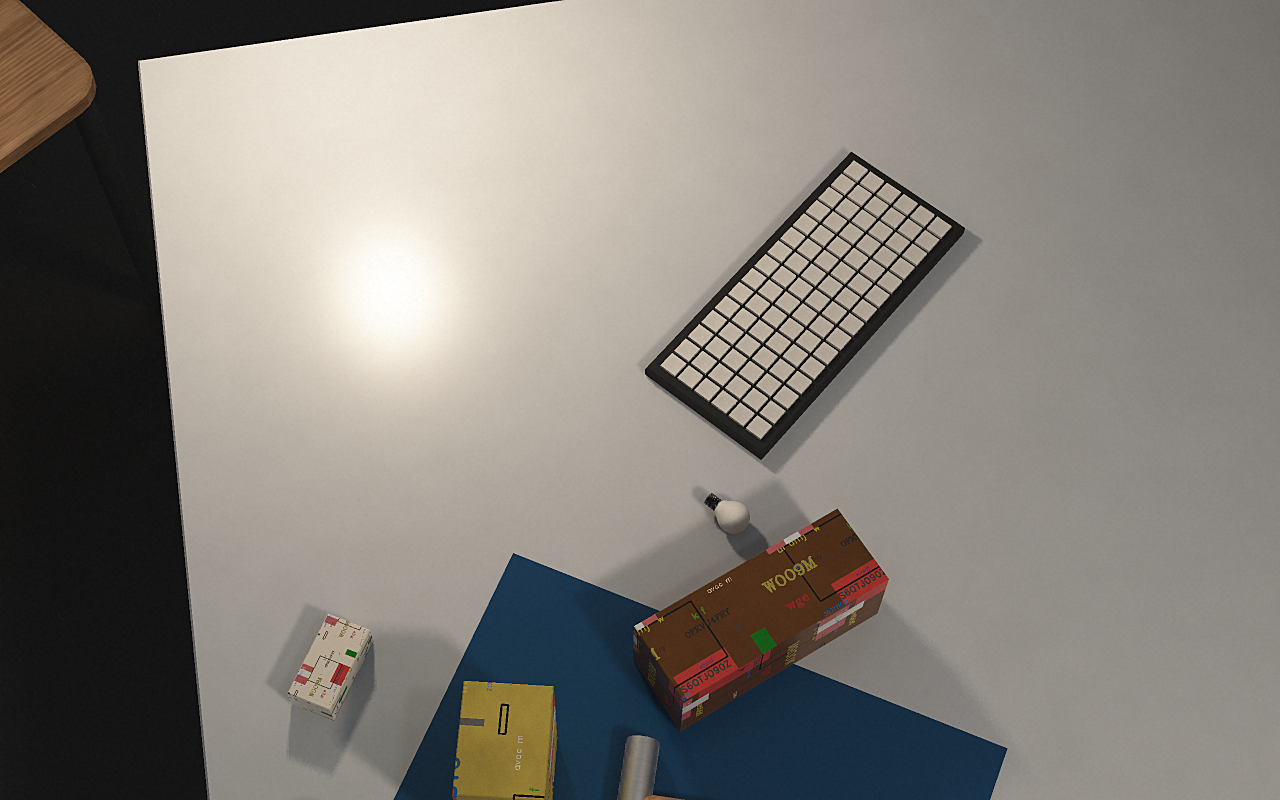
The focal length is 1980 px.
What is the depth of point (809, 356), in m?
1.735
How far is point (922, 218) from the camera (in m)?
1.800
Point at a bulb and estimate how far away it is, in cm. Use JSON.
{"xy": [729, 514], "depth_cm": 165.0}
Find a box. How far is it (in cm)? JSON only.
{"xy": [758, 619], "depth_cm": 155.3}
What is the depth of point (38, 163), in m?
2.627
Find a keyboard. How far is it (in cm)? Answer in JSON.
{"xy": [804, 304], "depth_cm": 175.6}
